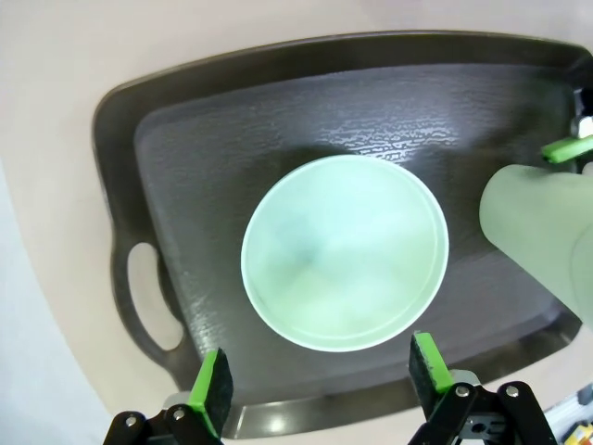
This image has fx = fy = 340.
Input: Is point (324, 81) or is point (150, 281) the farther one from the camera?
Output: point (150, 281)
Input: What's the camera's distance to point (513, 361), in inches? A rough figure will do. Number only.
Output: 10
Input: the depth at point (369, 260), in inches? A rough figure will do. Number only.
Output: 9
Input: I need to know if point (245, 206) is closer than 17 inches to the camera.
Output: Yep
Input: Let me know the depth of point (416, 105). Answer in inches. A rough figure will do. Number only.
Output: 8
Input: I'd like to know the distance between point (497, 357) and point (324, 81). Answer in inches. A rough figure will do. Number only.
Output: 11
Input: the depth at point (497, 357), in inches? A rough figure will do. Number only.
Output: 10
